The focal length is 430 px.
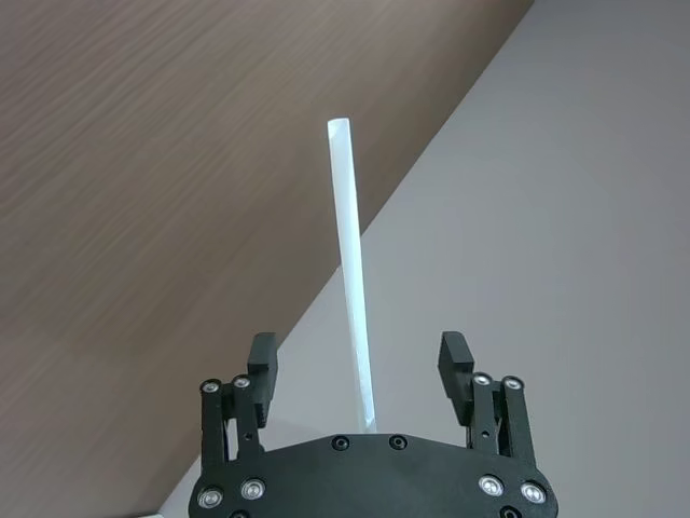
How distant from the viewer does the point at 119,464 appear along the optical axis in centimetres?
54.3

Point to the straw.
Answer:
(350, 271)

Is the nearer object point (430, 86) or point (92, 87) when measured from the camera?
point (92, 87)

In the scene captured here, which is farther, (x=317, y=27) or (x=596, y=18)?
(x=596, y=18)

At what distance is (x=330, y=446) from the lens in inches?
4.62

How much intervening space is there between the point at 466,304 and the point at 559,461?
221 mm

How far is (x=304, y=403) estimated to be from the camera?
648 millimetres

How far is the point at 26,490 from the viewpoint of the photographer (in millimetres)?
428

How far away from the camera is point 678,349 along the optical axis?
487 mm

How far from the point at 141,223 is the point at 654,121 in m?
0.708

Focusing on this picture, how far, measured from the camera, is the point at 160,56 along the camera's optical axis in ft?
1.033

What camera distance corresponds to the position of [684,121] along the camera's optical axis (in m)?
0.606

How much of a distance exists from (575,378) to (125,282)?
51.6cm

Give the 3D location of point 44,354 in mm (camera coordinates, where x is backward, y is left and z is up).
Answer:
(-363, 259, -81)

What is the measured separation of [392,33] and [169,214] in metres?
0.362

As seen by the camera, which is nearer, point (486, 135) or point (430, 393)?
point (430, 393)

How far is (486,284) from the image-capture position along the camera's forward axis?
611 mm

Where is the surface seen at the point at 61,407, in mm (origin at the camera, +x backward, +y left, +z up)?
(-410, 276, -143)
